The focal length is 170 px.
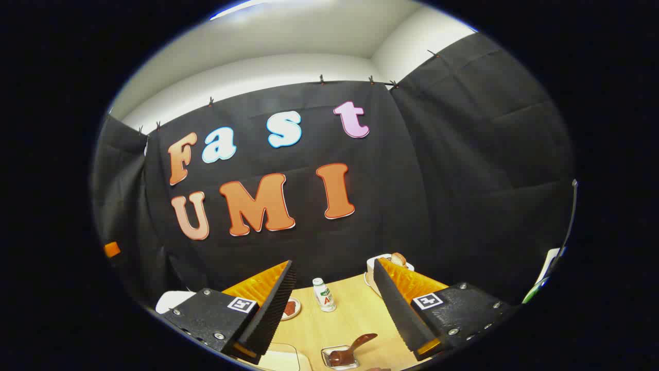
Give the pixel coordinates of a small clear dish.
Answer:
(330, 356)

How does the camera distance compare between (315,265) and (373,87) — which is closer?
(315,265)

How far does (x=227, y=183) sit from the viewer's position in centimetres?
74.2

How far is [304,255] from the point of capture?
0.795 metres

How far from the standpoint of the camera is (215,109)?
74.7 cm

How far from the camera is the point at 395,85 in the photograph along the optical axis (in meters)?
0.918

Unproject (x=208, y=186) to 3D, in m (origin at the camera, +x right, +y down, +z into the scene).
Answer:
(-0.663, -0.017, 0.723)

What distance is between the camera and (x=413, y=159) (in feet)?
2.994

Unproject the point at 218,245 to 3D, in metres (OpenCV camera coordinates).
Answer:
(-0.629, 0.354, 0.718)

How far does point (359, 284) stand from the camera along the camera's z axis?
2.070ft

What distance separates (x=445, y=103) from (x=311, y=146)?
802 mm

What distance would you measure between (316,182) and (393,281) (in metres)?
0.750

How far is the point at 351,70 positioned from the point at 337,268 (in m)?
1.666

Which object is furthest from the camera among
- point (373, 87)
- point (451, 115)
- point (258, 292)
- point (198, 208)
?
point (373, 87)

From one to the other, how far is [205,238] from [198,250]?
0.426ft

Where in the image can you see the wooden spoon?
(368, 338)

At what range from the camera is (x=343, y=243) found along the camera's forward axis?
2.734 feet

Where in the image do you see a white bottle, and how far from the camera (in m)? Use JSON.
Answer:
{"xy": [324, 295], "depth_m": 0.449}

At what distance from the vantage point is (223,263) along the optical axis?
717 millimetres

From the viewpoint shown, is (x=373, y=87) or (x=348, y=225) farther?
(x=373, y=87)
